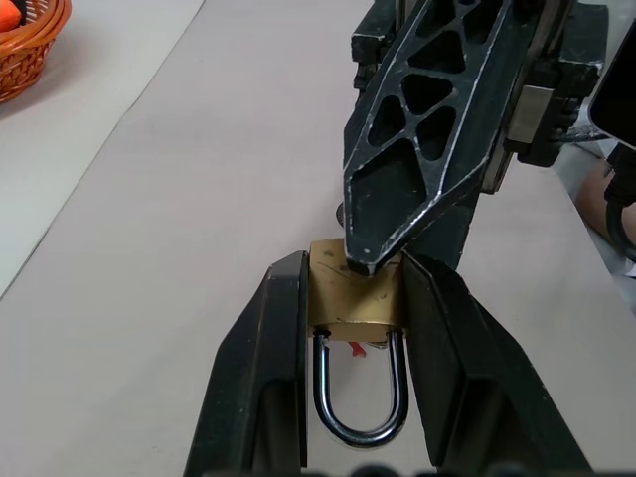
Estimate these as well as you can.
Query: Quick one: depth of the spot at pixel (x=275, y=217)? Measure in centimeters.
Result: Depth: 27.4 centimeters.
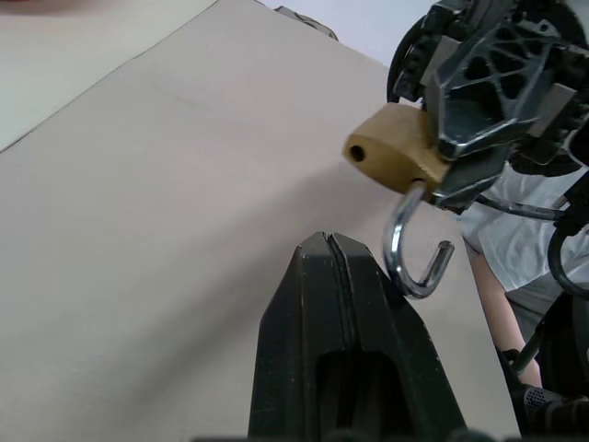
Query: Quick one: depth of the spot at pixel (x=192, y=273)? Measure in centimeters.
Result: Depth: 22.7 centimeters.
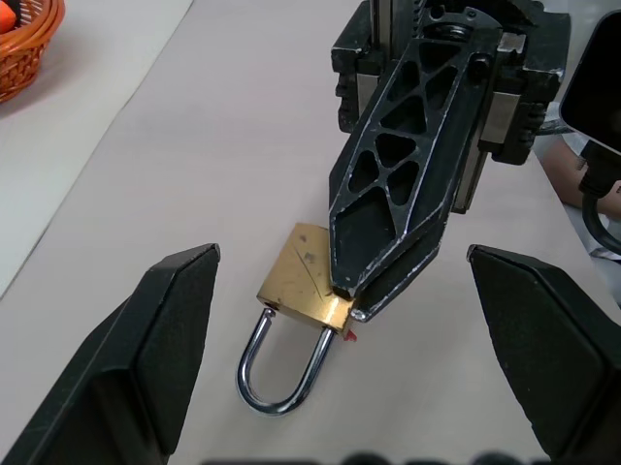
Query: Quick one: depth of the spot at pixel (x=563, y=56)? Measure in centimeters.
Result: Depth: 9.4 centimeters.
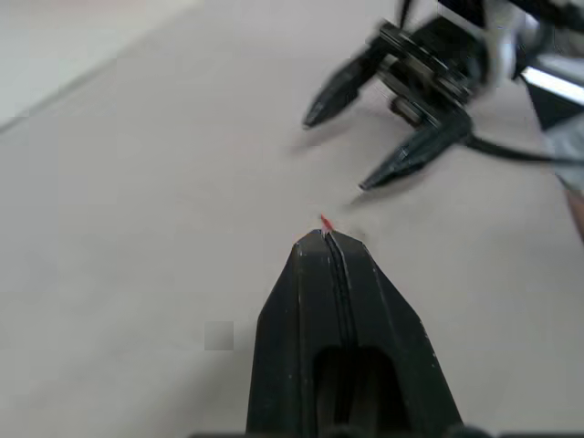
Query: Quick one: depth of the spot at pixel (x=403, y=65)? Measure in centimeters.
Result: Depth: 22.3 centimeters.
